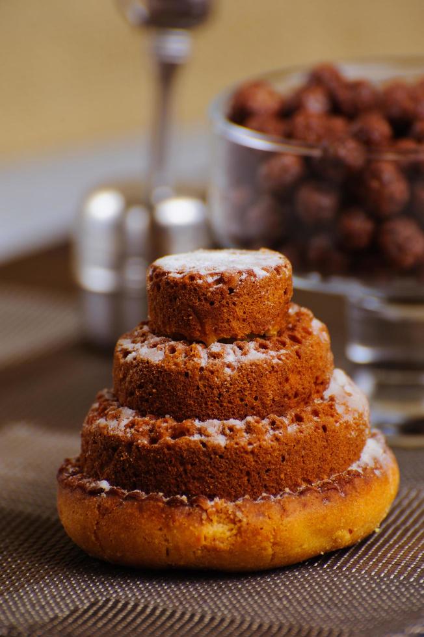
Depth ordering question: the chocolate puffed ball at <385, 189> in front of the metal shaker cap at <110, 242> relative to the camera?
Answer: yes
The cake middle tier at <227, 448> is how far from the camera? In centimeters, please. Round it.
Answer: 30
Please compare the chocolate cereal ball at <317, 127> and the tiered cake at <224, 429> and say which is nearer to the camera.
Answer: tiered cake
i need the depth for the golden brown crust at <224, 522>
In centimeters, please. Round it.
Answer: 30
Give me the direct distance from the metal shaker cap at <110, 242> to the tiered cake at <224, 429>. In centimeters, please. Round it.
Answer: 18
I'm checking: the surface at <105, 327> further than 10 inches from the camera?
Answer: yes
